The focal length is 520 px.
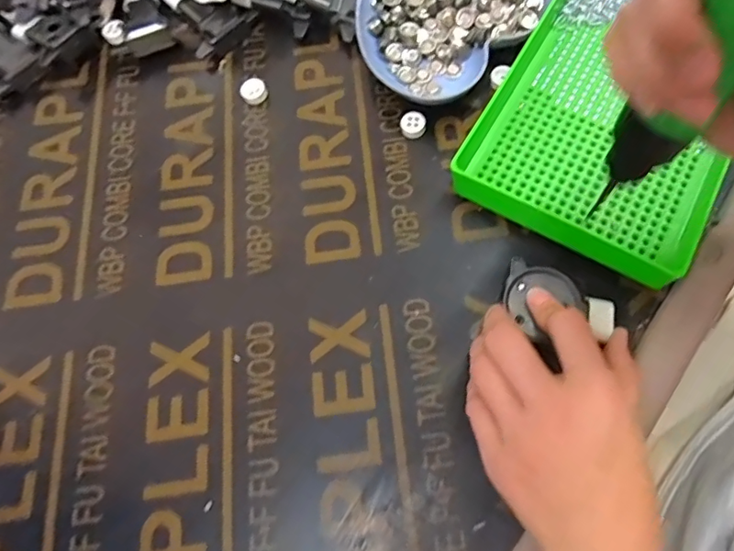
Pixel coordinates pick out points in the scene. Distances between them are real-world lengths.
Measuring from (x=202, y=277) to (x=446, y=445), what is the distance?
186 millimetres

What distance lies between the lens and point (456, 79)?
371mm

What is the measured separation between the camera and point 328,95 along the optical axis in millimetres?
388

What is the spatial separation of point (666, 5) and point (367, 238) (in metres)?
0.23

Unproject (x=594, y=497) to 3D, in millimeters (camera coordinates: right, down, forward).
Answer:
(101, 96, 228)

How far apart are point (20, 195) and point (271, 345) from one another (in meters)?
0.22

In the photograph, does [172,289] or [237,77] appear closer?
[172,289]

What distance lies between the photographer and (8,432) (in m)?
0.34

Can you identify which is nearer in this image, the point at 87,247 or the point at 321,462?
the point at 321,462

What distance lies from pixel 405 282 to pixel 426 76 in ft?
0.52

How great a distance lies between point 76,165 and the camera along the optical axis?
40.1 cm

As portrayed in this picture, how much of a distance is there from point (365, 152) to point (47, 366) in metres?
0.24

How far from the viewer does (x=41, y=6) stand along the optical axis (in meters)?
0.42

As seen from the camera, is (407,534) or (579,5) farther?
(579,5)

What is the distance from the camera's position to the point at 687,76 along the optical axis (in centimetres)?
16.0

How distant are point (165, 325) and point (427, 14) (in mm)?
287

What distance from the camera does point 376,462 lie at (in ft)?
1.00

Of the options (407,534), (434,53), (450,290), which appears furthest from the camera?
(434,53)

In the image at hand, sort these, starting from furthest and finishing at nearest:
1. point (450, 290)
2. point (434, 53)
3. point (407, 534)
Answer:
point (434, 53) > point (450, 290) > point (407, 534)

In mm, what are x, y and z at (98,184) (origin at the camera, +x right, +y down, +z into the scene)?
(-186, -66, 392)

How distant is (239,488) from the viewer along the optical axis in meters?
0.31

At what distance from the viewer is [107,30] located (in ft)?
1.40

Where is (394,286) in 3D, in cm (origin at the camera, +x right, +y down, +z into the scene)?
(1.9, 0.6, 33.6)
